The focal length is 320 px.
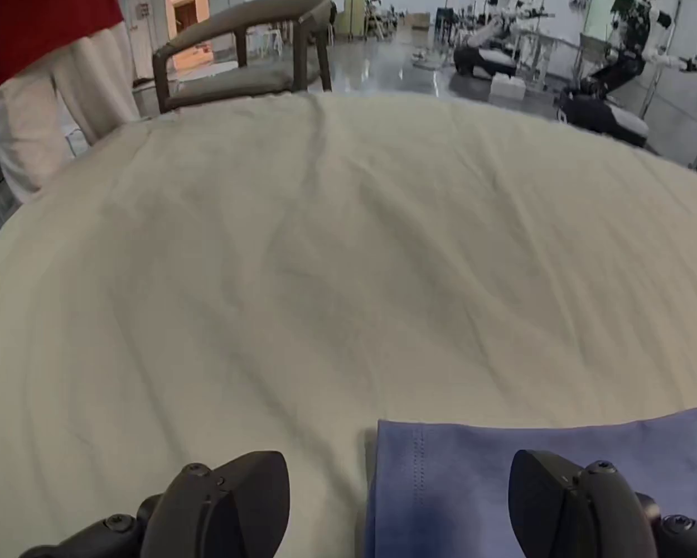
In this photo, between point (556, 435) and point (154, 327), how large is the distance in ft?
0.784

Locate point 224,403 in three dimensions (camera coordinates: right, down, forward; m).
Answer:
(-0.063, 0.059, 0.142)

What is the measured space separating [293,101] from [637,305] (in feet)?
1.859

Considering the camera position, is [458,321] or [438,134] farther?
[438,134]

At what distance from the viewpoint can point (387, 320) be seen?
172 mm

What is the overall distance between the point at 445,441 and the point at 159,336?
172 mm

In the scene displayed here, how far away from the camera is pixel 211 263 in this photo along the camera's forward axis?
21.3 centimetres

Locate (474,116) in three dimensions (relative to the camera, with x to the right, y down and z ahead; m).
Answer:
(0.190, -0.264, 0.437)

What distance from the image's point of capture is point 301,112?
0.447m

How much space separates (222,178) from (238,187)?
3.7 centimetres

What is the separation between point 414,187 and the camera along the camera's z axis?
27.1cm

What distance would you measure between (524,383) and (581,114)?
2.378 m

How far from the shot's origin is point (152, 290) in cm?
20.1

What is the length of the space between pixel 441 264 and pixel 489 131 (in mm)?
306

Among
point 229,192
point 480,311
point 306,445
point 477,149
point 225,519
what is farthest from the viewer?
point 477,149

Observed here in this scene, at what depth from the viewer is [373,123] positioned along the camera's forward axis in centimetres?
39.7

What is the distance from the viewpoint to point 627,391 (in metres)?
0.125

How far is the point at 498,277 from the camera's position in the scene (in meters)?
0.191

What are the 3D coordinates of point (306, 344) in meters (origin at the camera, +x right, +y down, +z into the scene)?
(-0.023, 0.034, 0.164)

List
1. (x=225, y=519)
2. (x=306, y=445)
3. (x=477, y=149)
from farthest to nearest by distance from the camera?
(x=477, y=149), (x=306, y=445), (x=225, y=519)

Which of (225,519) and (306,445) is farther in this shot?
(306,445)

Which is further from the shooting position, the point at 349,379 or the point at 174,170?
the point at 174,170

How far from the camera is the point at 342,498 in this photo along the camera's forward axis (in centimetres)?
10.9
